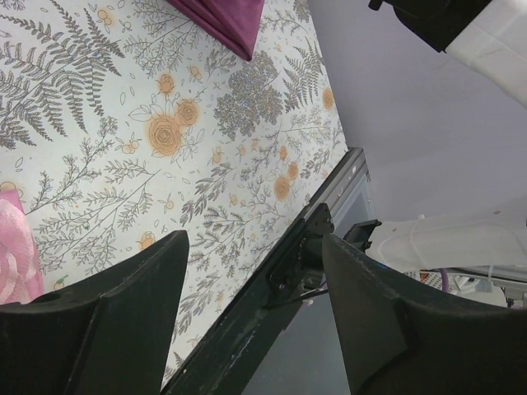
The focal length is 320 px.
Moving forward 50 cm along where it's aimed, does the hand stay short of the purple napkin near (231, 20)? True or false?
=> False.
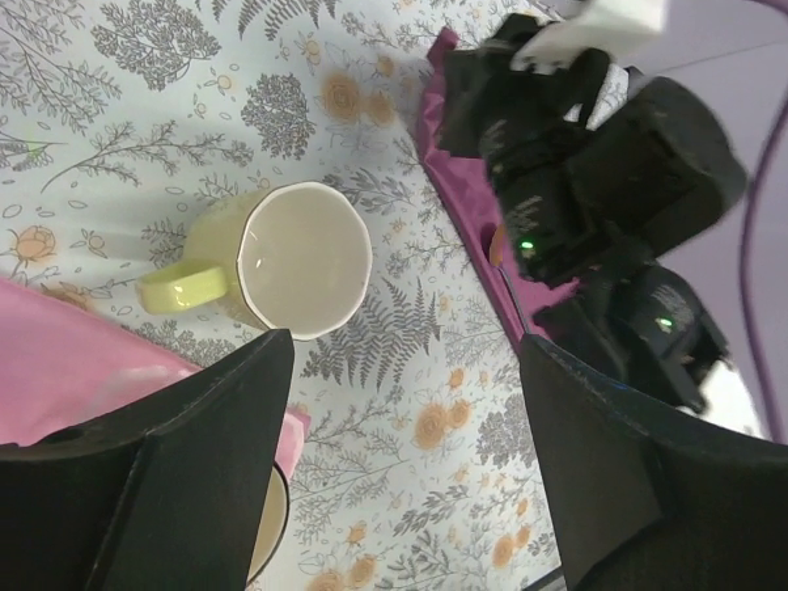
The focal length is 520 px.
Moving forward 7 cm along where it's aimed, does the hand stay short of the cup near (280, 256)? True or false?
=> True.
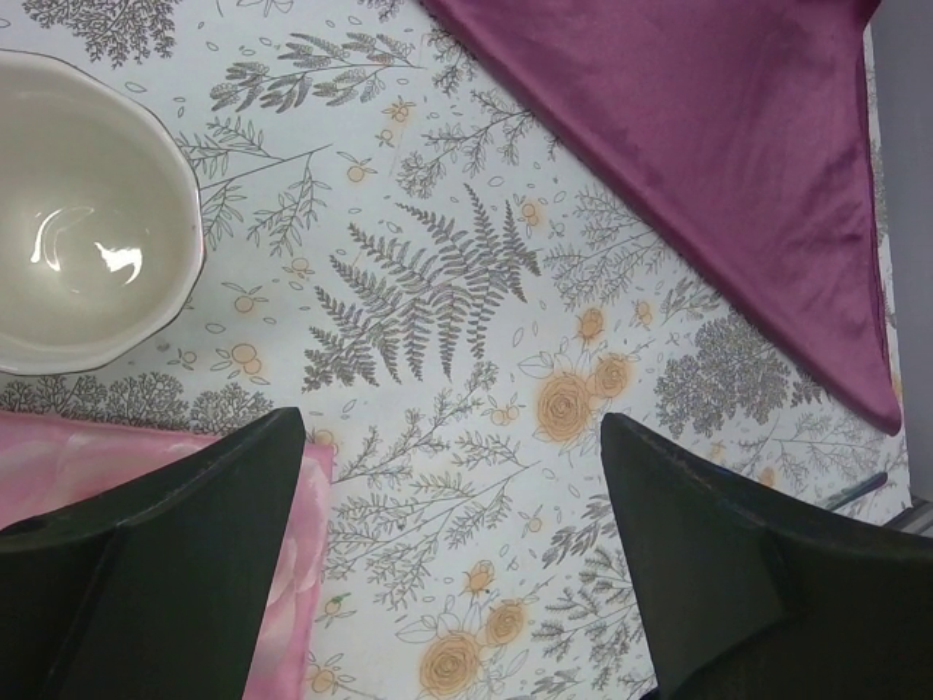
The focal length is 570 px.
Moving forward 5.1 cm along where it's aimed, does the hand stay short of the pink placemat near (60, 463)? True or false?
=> False.
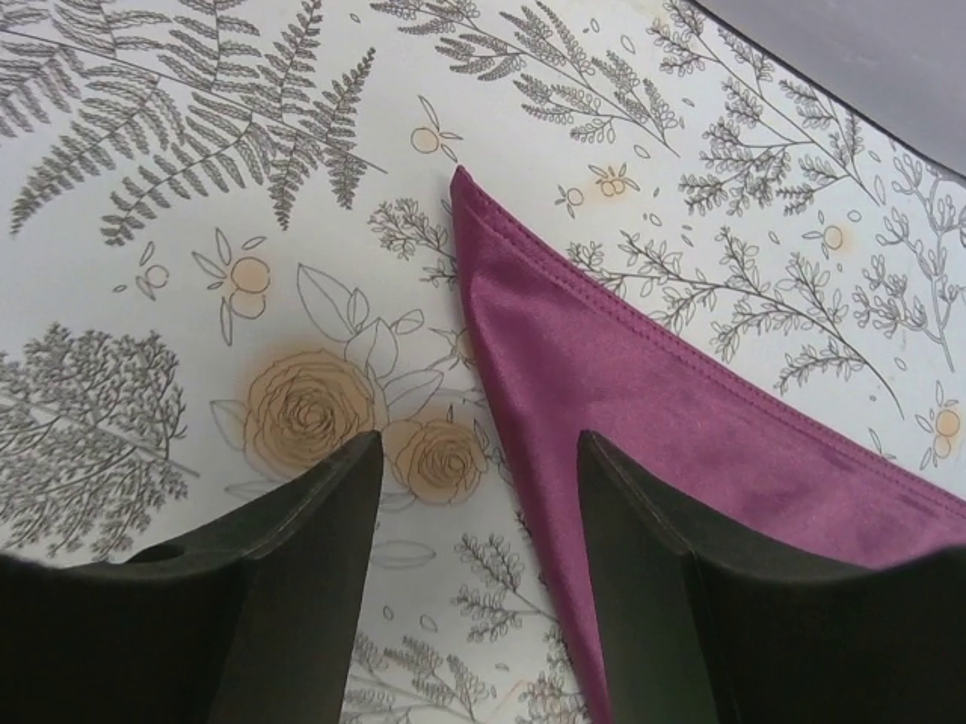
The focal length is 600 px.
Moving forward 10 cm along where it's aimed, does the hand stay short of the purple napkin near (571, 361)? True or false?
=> False.
